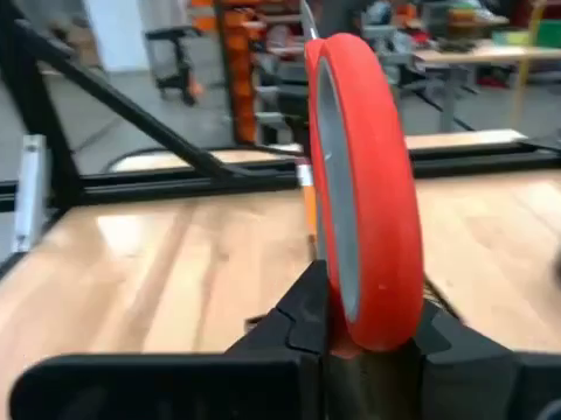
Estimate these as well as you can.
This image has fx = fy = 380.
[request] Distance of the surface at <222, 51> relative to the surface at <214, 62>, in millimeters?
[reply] My estimate is 254 millimeters.
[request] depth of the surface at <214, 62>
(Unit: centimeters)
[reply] Close to 248.3 centimeters.
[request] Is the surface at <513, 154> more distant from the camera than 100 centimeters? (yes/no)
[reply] No.
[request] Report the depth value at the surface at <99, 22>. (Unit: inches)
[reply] 186.0 inches or so.
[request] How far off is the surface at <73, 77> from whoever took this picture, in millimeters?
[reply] 471 millimeters, roughly.
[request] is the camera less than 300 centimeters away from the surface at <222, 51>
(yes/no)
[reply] Yes.
